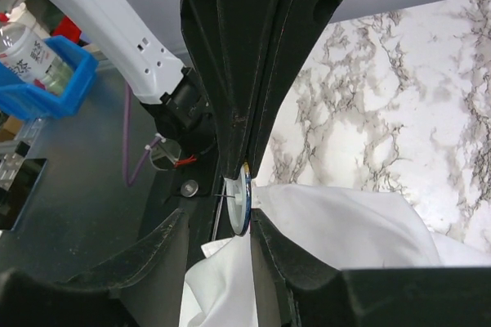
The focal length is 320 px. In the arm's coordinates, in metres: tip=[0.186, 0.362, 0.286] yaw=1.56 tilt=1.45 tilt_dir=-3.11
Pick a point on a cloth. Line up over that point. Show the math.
Cloth: pixel (352, 229)
Going straight down, the gripper lands at: (305, 311)
Offset right in the picture ≈ 0.064 m
Offset up in the picture ≈ 0.048 m
Picture right, in the arm's axes = (cos(yaw), sin(yaw)) = (cos(1.56), sin(1.56)) = (0.011, 1.000)
Picture up, in the arm's axes = (-sin(yaw), cos(yaw)) = (-1.000, 0.011)
Move = offset right × picture right + offset up × picture up = 0.064 × (0.011, 1.000) + 0.048 × (-1.000, 0.011) = (-0.047, 0.065) m
Goal = tip + move = (0.186, 0.362) + (-0.047, 0.065) = (0.139, 0.427) m
Distance to move = √((-0.047)² + 0.065²) = 0.080 m
Already lined up (within 0.02 m)? 0.080 ≥ 0.02, so no
